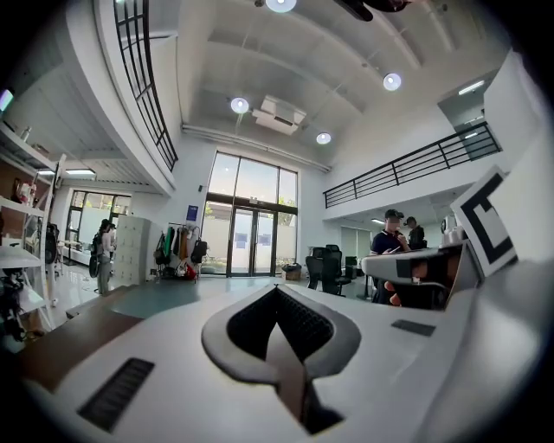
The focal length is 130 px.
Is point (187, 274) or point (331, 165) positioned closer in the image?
point (187, 274)

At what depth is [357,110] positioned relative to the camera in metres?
3.568

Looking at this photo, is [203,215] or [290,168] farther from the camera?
[290,168]

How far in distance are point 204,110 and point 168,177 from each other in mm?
3042

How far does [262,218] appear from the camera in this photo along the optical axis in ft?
15.746

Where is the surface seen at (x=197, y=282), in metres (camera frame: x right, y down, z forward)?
(-2.065, 1.618, 2.993)

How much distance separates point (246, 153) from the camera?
465.1cm

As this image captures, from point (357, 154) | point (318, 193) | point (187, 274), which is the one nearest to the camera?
point (187, 274)

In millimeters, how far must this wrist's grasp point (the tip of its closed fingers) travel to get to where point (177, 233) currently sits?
3869

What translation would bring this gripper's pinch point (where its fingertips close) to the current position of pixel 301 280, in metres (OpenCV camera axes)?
(0.874, 1.963, 4.073)

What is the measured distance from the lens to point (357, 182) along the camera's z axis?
4.240 metres

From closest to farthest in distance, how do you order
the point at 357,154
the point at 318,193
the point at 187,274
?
the point at 187,274 → the point at 357,154 → the point at 318,193

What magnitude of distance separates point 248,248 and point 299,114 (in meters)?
4.807

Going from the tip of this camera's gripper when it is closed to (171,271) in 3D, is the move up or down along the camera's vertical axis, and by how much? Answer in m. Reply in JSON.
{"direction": "down", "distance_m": 1.280}

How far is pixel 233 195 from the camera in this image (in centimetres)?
439.9

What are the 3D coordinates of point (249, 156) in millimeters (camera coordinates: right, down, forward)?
(-1025, -2591, 4799)

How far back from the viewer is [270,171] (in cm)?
521.9

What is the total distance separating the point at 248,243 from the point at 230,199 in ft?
5.443

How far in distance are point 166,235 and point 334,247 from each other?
13.855 feet

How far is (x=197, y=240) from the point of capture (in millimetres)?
3233

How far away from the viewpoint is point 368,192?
3843 millimetres

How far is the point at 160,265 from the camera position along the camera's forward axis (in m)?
2.750

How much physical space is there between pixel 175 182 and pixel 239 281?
11.584 ft

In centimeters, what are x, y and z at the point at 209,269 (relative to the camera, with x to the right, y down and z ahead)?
(-211.9, 152.8, 377.0)

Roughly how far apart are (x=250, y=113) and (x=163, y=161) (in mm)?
3428

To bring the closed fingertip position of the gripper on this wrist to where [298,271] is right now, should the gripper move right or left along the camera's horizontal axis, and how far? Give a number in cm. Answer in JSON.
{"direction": "right", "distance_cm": 78.7}

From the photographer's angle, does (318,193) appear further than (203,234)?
Yes
